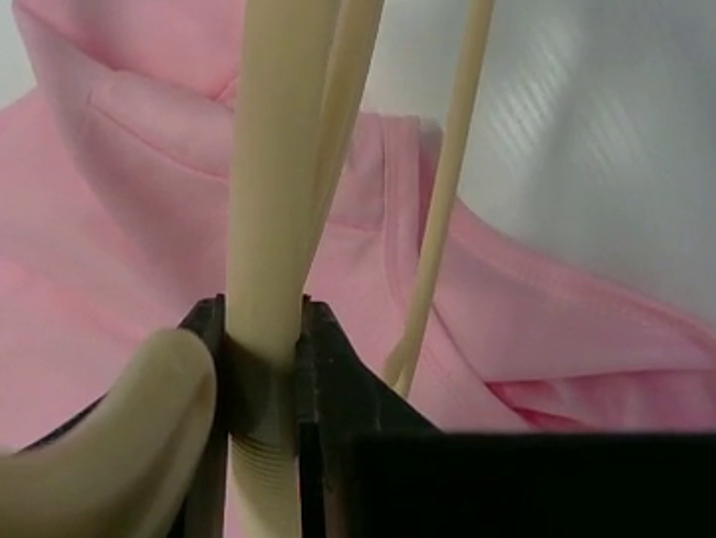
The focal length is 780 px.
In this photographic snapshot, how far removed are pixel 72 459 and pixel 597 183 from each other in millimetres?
254

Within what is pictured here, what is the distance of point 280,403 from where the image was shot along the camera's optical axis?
12.1 cm

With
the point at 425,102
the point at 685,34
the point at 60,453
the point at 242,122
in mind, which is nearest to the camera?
the point at 60,453

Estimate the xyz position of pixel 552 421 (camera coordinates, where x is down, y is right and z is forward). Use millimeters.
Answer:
(56, 72, 298)

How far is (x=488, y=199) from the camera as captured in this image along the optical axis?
30.9 cm

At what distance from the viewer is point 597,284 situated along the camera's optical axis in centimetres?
29.4

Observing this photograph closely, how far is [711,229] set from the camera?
285 mm

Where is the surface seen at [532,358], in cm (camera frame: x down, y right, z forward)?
(3.2, 6.3, 29.1)

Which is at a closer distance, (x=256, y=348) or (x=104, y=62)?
(x=256, y=348)

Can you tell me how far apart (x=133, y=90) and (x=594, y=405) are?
0.678 ft

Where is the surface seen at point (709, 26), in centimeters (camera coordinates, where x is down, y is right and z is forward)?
(-8.5, 12.2, 27.4)

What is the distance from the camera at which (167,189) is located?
0.298m

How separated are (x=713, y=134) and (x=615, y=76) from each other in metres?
0.039

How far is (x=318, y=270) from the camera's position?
305mm

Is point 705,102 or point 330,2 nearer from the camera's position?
point 330,2

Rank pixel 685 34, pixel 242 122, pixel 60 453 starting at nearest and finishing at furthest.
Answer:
pixel 60 453
pixel 242 122
pixel 685 34

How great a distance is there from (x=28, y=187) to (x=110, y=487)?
1.010 feet

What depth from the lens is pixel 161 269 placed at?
323mm

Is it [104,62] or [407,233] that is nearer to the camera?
[407,233]

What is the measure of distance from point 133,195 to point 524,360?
16.2cm

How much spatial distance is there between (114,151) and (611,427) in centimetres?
21.3

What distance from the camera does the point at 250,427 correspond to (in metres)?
0.123

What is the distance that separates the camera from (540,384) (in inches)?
11.63
